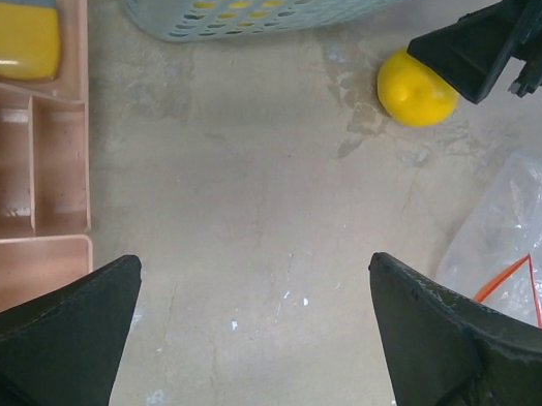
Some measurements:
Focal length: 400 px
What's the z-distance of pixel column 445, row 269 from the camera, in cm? 44.2 cm
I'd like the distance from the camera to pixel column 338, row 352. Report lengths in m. 0.400 m
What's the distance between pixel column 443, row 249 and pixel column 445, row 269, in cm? 2.3 cm
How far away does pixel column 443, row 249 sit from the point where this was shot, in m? 0.452 m
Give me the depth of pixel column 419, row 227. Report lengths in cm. 43.6 cm
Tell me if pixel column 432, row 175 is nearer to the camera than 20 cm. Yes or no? No
